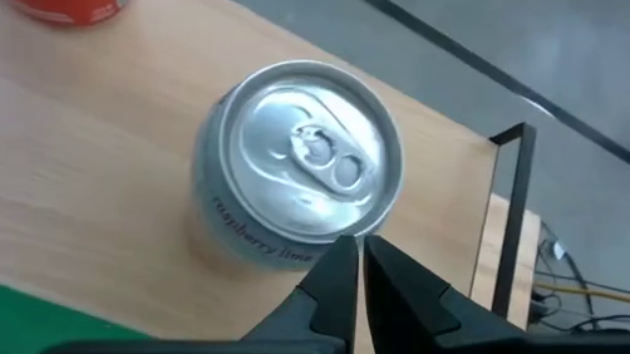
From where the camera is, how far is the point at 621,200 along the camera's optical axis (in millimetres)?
1808

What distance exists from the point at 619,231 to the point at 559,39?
0.946 m

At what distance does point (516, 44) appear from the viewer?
6.017 feet

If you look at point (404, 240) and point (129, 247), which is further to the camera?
point (404, 240)

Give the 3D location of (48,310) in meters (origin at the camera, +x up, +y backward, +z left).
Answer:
(-0.102, -0.312, 0.202)

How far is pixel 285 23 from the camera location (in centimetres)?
144.9

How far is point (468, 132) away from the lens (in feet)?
0.973

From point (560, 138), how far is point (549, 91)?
9.05 inches

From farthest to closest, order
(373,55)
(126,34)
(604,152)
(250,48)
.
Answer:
(604,152) → (373,55) → (250,48) → (126,34)

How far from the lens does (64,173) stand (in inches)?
8.07

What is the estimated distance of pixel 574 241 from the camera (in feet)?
5.400

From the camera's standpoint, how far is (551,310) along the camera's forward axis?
1.427 m

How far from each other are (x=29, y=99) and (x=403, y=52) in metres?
1.541

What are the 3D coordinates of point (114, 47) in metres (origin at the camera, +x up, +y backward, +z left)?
(0.071, -0.229, 0.110)

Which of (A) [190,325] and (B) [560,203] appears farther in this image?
(B) [560,203]

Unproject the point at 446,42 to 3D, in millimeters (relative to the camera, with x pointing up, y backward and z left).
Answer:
(561, -1692, -548)

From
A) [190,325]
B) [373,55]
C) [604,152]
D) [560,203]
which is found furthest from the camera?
[604,152]

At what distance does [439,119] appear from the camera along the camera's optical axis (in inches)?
11.44

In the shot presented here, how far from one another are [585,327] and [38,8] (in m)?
1.855

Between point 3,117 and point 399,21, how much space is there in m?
1.625

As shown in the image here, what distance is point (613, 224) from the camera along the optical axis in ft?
5.740

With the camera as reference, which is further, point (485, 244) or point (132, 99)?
point (485, 244)

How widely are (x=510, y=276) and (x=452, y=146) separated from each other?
99 millimetres
